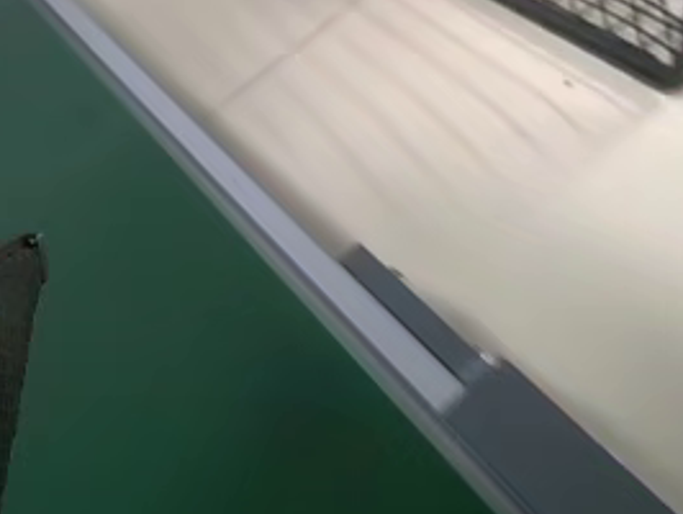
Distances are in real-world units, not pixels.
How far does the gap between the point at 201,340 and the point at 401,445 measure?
0.042 metres

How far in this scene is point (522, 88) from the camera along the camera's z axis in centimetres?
29.3

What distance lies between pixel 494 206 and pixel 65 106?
0.377ft

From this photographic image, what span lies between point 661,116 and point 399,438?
154 mm

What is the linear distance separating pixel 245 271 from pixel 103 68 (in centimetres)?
8.4

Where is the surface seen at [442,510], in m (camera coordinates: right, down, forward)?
(0.013, 0.034, 0.139)

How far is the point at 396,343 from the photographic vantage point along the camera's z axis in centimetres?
15.7

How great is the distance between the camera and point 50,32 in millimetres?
254

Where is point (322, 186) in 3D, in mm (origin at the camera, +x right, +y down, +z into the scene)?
(-6, -21, 303)

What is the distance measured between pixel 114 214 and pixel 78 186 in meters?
0.015

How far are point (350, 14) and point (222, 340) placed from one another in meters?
0.201

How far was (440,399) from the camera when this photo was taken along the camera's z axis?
0.149m

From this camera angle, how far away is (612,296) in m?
0.243

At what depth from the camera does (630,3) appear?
0.290 metres

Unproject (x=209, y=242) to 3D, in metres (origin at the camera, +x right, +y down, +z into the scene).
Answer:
(-0.024, -0.003, 0.185)

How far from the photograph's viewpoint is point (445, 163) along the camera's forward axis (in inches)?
11.37

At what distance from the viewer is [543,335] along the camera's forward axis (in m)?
0.244

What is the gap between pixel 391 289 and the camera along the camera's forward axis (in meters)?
0.164
